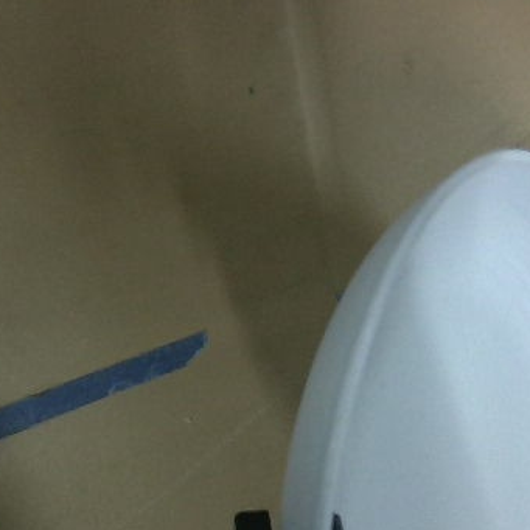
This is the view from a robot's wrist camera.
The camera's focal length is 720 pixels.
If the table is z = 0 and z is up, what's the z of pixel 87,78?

Its height is 0.0cm.

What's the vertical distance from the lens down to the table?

It's 22.0cm up.

